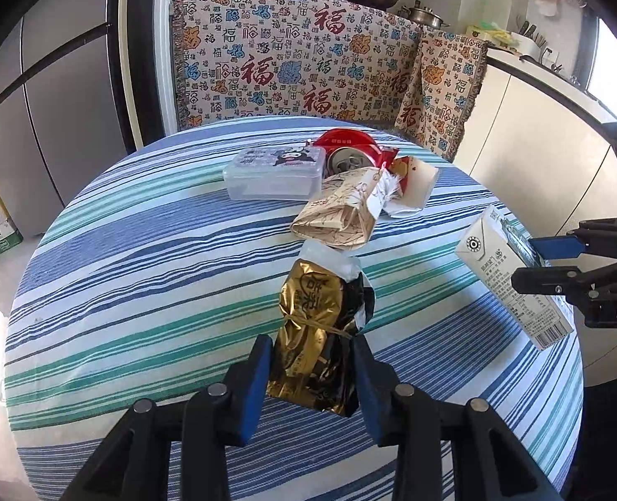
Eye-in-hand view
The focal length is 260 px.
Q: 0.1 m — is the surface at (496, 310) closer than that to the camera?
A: no
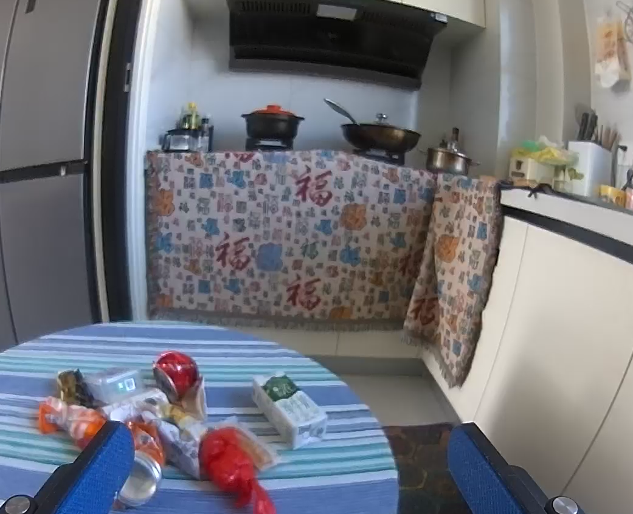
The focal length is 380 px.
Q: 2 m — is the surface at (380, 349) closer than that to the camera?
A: yes
